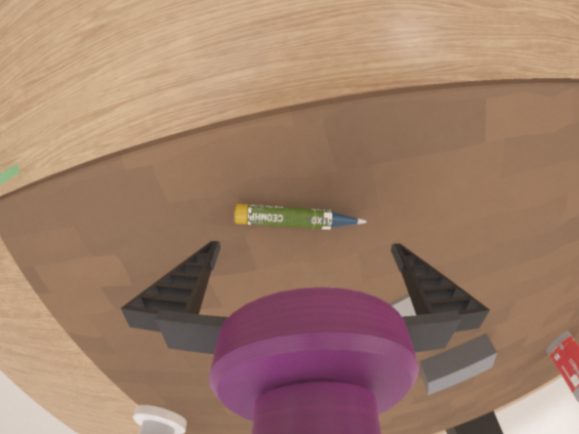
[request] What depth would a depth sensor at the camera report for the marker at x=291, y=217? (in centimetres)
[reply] around 19.8 cm
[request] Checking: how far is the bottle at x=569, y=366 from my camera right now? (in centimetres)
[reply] around 31.4 cm
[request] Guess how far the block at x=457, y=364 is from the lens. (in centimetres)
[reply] around 29.7 cm
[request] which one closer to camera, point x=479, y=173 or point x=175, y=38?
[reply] point x=479, y=173
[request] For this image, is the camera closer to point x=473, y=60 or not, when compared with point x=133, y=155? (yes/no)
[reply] no
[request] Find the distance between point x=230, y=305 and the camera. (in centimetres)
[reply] around 25.6 cm
